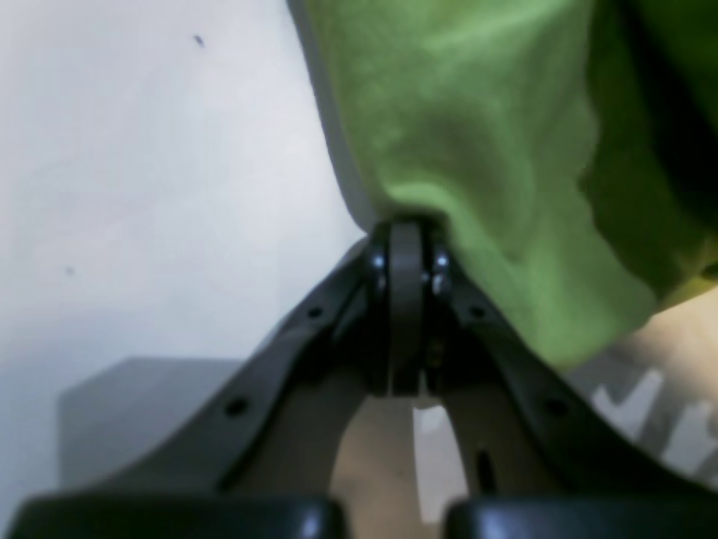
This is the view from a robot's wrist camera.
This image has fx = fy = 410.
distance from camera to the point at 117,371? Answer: 0.116 m.
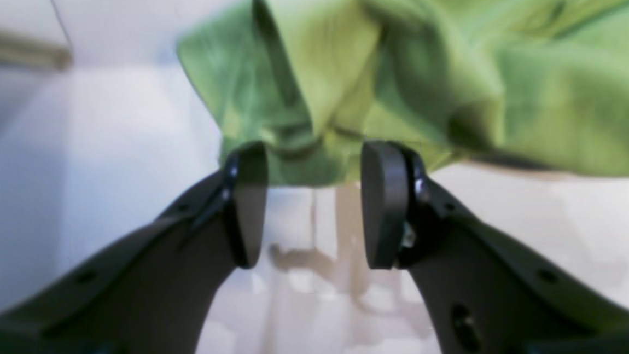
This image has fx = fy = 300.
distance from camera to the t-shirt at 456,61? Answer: 0.097 m.
